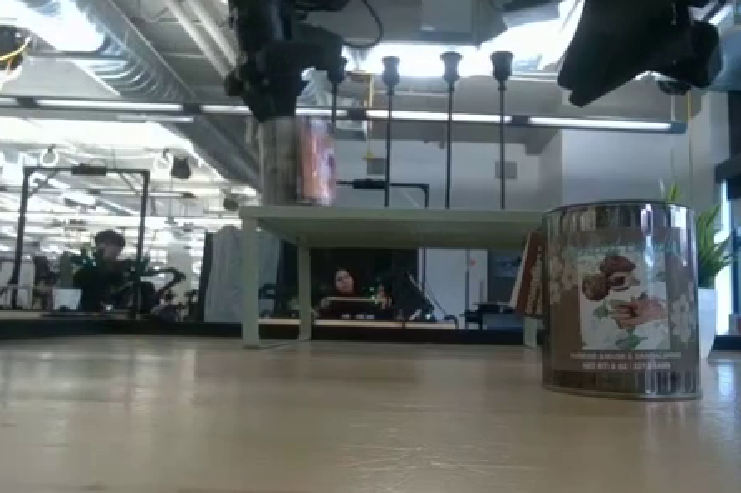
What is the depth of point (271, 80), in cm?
54.5
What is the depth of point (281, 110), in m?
0.575
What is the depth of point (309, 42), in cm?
50.5
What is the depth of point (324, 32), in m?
0.579
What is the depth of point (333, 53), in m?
0.587
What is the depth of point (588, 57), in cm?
31.4
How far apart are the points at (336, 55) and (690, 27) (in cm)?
36.4
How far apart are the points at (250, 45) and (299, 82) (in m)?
0.060
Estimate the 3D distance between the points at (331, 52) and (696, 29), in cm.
36.5
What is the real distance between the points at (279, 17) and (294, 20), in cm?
1.6
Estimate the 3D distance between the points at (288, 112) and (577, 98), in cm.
34.0
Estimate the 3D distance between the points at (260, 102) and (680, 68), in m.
0.389
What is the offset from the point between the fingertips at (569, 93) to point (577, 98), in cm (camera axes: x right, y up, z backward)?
0.7, -0.1, -0.6
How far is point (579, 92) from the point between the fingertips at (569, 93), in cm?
1.1
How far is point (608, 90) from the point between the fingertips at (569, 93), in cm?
2.6
